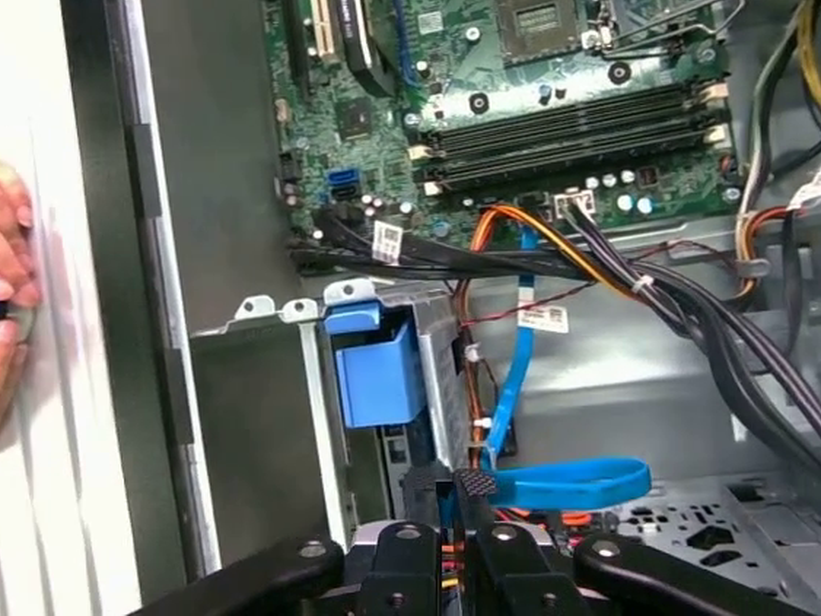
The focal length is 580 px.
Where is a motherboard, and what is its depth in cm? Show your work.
Location: (468, 62)
Edges: (273, 80), (722, 80)
Span in pixels = 722 - 273 = 449 px
True span: about 24.7 cm
Depth = focal length * true span / span in pixels = 580 * 24.7 / 449 = 31.9 cm
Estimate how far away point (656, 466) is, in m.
0.317
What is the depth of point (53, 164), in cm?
40.7
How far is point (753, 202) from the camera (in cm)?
28.0
